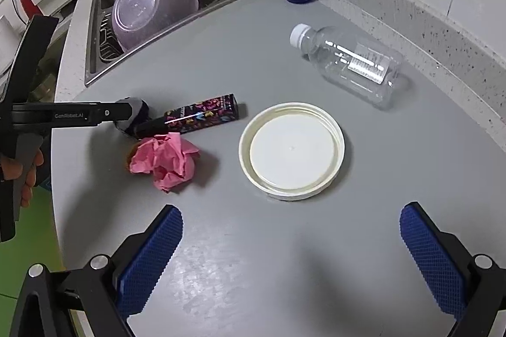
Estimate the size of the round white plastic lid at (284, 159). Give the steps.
Physical size ≈ 9.5 cm
Edge pixels: (263, 190), (320, 109)
Size in the image = √((320 − 263)² + (190 − 109)²) = 99 px
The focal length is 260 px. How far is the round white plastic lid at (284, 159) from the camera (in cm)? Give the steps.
Distance = focal length × physical size ÷ size in the image = 260 × 9.5 ÷ 99 = 24.9 cm
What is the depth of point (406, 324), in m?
0.156
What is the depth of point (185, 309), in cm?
17.9
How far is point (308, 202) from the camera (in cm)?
22.4
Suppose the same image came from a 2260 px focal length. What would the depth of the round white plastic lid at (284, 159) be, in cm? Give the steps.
Distance = focal length × physical size ÷ size in the image = 2260 × 9.5 ÷ 99 = 216.9 cm
